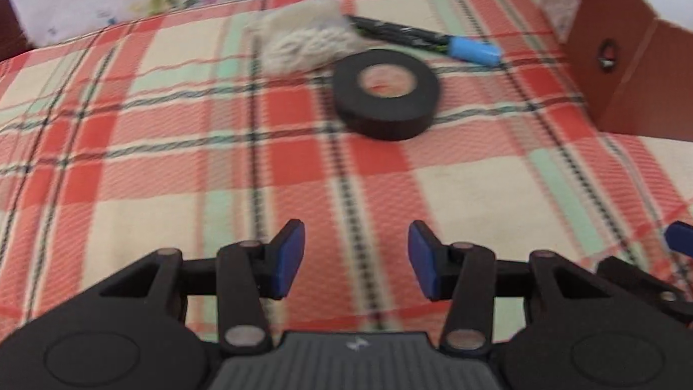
**Question:** Would the black tape roll at pixel (385,91) go between two walls 0.03 m apart?
**Answer:** No.

**Question:** Report the depth value at the brown box at pixel (666,54). Give it in m. Tell me briefly.
**Answer:** Roughly 0.173 m from the viewpoint.

**Question:** Give me the depth of the black tape roll at pixel (385,91). Give it in m. Tell me briefly.
**Answer:** 0.237 m, roughly.

